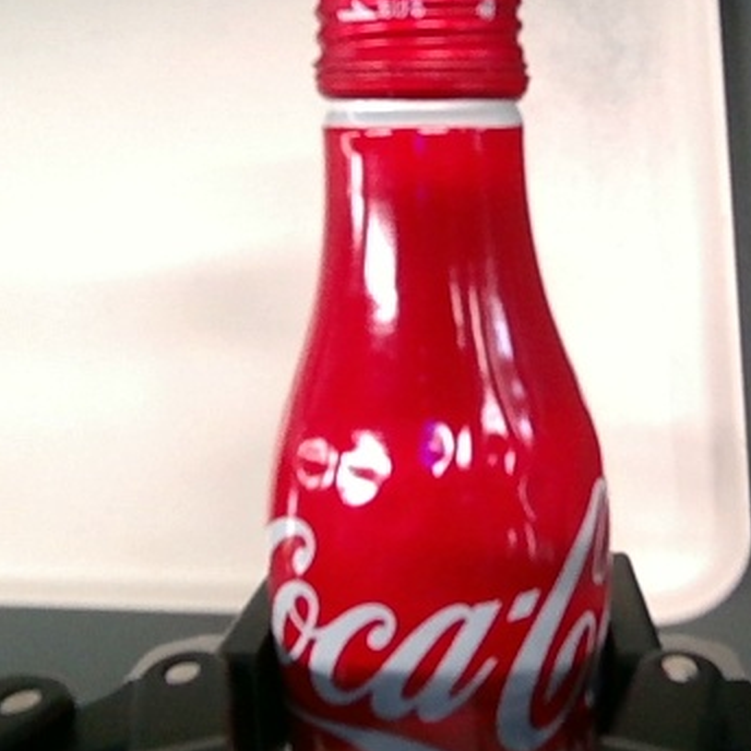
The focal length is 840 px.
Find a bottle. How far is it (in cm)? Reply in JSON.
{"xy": [439, 511], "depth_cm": 10.5}
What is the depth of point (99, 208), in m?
0.32
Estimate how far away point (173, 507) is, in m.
0.33
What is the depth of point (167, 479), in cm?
33.2
